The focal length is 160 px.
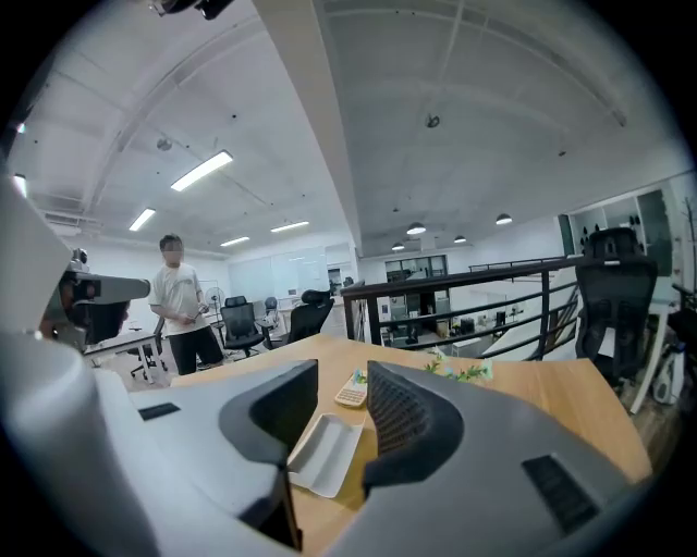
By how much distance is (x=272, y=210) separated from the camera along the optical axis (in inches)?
177.63

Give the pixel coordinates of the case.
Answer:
(323, 452)

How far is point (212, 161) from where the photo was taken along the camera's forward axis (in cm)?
141.2

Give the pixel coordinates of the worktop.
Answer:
(566,404)

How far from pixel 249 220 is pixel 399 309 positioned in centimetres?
741.2

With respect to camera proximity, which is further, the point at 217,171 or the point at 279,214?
the point at 279,214

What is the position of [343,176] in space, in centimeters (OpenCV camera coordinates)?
(-3.3, -109.6, 157.2)

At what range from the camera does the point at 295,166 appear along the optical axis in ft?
9.68

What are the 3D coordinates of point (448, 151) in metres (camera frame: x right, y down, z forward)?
(2.120, -2.690, 2.592)

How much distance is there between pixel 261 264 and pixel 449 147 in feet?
20.27

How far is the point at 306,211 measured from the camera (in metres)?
5.00

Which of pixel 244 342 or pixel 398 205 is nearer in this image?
pixel 244 342

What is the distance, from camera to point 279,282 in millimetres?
5235

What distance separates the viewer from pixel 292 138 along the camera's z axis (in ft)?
7.23

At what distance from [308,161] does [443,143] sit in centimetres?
271.8

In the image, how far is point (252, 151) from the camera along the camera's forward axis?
2.25 meters

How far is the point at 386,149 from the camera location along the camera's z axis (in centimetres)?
263.4

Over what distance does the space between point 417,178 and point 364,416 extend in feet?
15.41

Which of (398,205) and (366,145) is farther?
(398,205)
